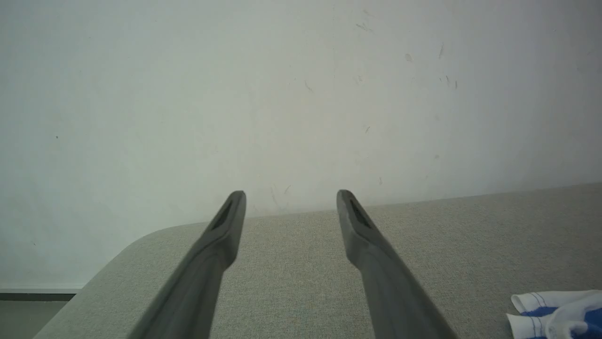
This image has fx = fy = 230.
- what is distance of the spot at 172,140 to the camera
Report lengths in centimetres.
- Close to 54 centimetres.
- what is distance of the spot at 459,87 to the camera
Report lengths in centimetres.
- Close to 46 centimetres.
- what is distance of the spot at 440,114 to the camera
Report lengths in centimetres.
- Close to 48 centimetres.
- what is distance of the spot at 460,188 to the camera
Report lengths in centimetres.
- Close to 55 centimetres.
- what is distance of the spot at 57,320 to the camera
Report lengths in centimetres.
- Close to 29 centimetres.
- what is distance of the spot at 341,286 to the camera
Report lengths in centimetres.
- Close to 26 centimetres.
